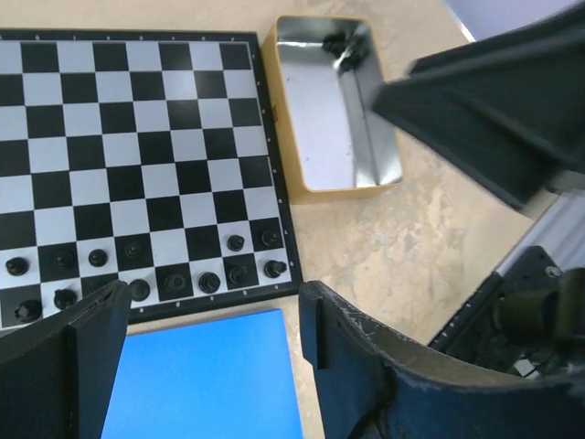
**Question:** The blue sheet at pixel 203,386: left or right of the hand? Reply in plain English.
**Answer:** In the photo, the blue sheet at pixel 203,386 is found to the left of the gripper.

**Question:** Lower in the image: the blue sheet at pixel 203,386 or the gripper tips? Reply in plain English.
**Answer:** In the image, the blue sheet at pixel 203,386 appears lower than the gripper tips.

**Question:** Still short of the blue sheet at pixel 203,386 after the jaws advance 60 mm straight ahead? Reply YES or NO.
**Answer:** NO

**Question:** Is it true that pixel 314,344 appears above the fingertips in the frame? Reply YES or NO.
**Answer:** NO.

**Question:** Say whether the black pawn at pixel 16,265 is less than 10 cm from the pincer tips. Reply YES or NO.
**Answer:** NO

